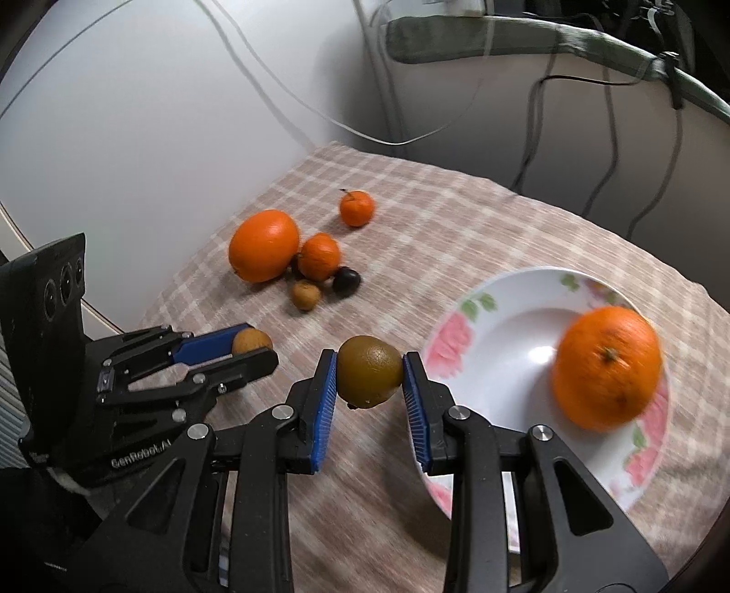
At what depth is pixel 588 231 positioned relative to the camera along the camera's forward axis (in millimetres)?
213

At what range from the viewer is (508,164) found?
37.9 cm

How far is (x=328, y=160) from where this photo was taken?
43.2cm

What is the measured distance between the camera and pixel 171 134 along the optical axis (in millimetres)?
258

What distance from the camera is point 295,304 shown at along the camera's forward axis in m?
0.249

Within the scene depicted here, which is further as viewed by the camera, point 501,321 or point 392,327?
point 392,327

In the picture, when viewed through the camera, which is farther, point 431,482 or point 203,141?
point 203,141

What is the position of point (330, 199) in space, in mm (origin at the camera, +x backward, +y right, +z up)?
(-361, -48, 118)

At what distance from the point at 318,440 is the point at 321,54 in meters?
0.501

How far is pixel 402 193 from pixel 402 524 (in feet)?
1.077

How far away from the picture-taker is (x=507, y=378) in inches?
6.46

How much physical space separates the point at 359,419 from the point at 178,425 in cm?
12.4

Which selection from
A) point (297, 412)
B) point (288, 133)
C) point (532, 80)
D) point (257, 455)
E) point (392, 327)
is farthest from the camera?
point (288, 133)

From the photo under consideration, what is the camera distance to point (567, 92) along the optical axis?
8.55 inches

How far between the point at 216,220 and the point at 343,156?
8.96 inches

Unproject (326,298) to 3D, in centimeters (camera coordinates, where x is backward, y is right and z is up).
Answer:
(-26.1, -3.7, -1.0)

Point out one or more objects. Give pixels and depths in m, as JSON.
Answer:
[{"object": "greenish-brown fruit", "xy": [370, 370], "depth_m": 0.112}, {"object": "stemmed mandarin", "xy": [356, 207], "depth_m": 0.288}, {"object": "flowered plate", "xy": [516, 329], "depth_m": 0.173}, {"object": "small brown fruit", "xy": [305, 294], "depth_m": 0.244}]

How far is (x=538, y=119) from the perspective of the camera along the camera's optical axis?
283mm
